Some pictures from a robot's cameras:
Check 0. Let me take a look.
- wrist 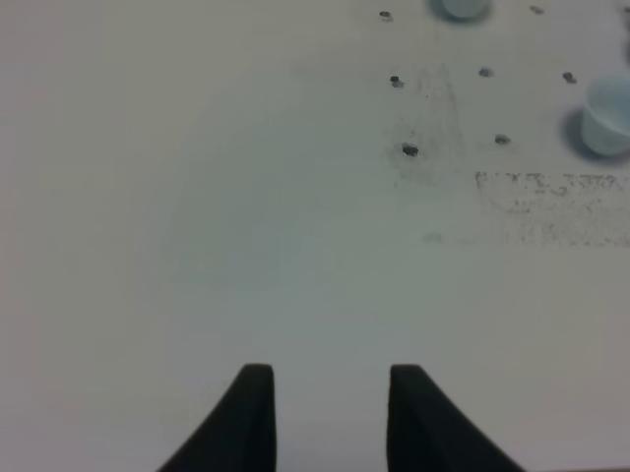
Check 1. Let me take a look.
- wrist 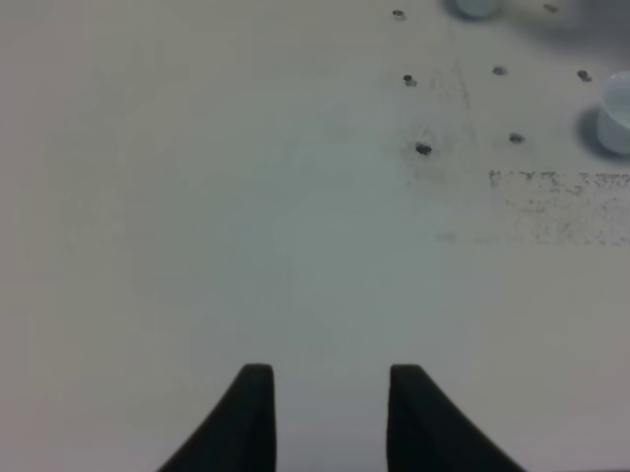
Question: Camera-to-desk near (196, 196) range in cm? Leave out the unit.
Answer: 39.9

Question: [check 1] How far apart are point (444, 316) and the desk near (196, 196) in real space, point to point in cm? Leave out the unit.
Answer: 17.8

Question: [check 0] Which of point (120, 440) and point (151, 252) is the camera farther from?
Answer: point (151, 252)

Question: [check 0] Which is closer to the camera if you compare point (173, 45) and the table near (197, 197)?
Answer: table near (197, 197)

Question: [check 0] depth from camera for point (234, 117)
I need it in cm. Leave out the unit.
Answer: 43.7

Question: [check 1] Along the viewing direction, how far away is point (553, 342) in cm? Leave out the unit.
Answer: 35.3

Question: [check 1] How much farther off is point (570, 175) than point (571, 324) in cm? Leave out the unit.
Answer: 5.9

